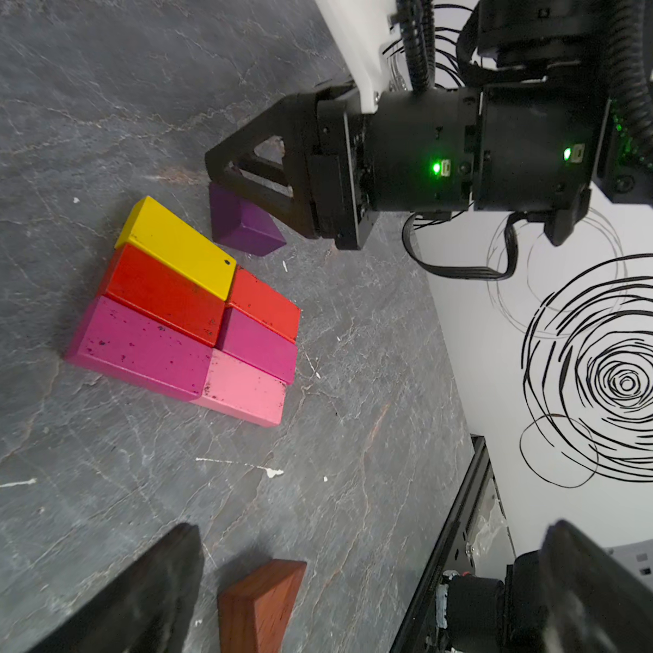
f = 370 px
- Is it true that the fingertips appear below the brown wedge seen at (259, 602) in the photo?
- No
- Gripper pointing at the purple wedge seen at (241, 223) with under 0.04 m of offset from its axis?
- No
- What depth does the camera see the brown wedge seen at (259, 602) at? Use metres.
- 0.187 m
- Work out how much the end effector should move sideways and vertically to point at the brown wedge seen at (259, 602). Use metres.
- 0.056 m to the left; 0.113 m down
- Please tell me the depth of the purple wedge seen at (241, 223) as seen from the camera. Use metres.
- 0.232 m
